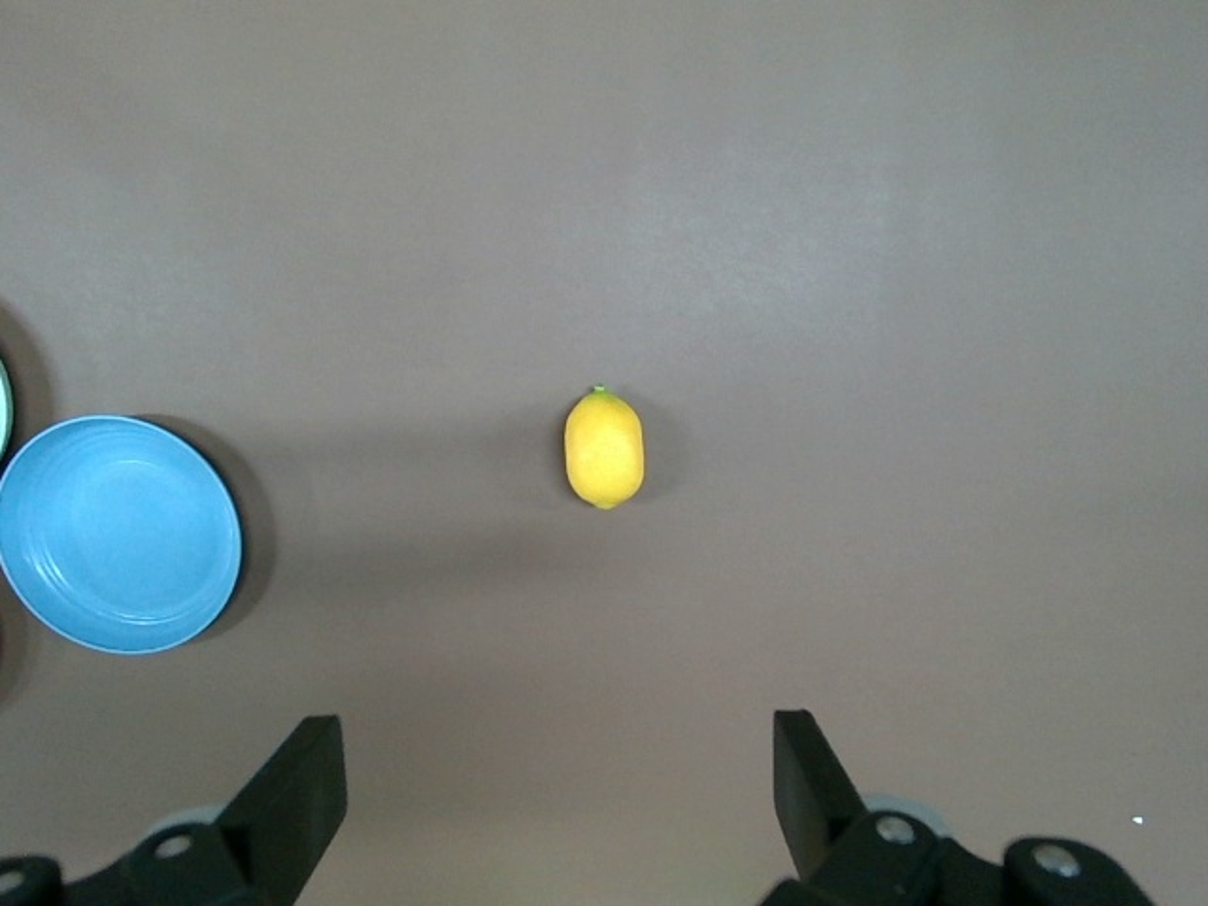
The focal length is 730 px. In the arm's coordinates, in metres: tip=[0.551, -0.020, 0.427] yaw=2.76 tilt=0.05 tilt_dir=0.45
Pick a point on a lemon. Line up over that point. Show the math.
Lemon: at (606, 461)
Where the gripper would land: (607, 458)
Gap right in the picture ≈ -0.001 m
Gap up in the picture ≈ -0.004 m
Picture right, in the arm's axes = (cos(yaw), sin(yaw)) = (cos(2.76), sin(2.76)) = (-0.928, 0.372)
Picture up, in the arm's axes = (-sin(yaw), cos(yaw)) = (-0.372, -0.928)
Move = gap right × picture right + gap up × picture up = -0.001 × (-0.928, 0.372) + (-0.004) × (-0.372, -0.928) = (0.002, 0.003) m
Goal = tip + move = (0.551, -0.020) + (0.002, 0.003) = (0.553, -0.017) m
Length of the move = √(0.002² + 0.003²) = 0.004 m
Lined up to begin with (within 0.02 m)? 0.004 < 0.02, so yes
